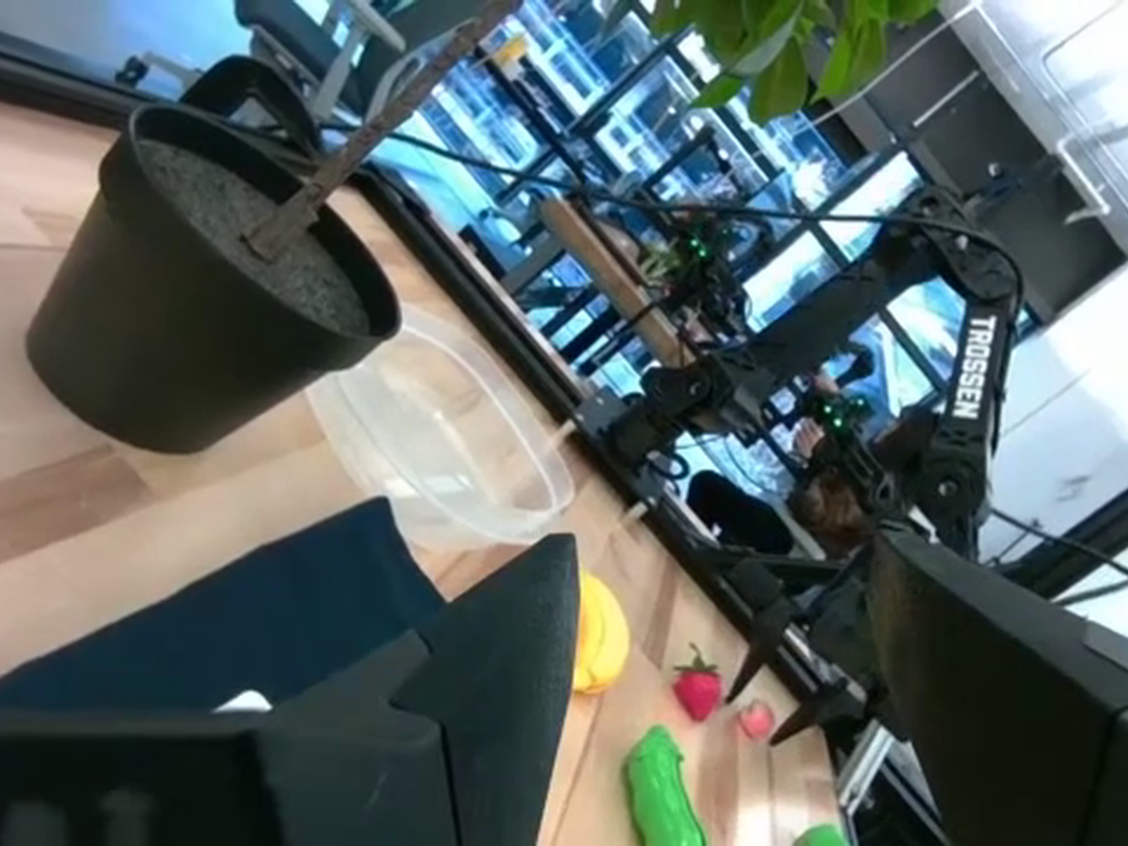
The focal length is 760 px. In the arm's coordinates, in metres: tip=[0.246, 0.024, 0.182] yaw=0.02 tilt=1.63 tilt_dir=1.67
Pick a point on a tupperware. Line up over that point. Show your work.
Tupperware: at (442, 435)
Spot straight below the gripper: below the image
Error right in the image ≈ -0.031 m
Error up in the image ≈ 0.409 m
Image right, in the arm's axes = (cos(yaw), sin(yaw)) = (cos(0.02), sin(0.02)) = (1.000, 0.020)
Image up, in the arm's axes = (-sin(yaw), cos(yaw)) = (-0.020, 1.000)
Move = error right × image right + error up × image up = -0.031 × (1.000, 0.020) + 0.409 × (-0.020, 1.000) = (-0.039, 0.408) m
Goal = tip + move = (0.246, 0.024) + (-0.039, 0.408) = (0.207, 0.432) m
Distance to move = √((-0.039)² + 0.408²) = 0.410 m
Already lined up (within 0.02 m)? 0.410 ≥ 0.02, so no
